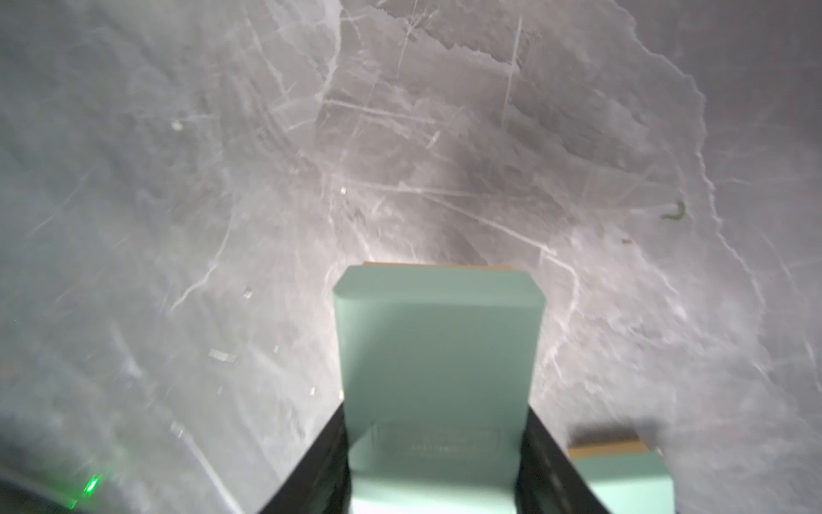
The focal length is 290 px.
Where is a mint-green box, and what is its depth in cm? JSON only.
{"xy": [437, 338], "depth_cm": 7.2}
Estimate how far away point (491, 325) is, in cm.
7.1
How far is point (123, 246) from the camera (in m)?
0.20
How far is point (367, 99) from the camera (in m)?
0.16
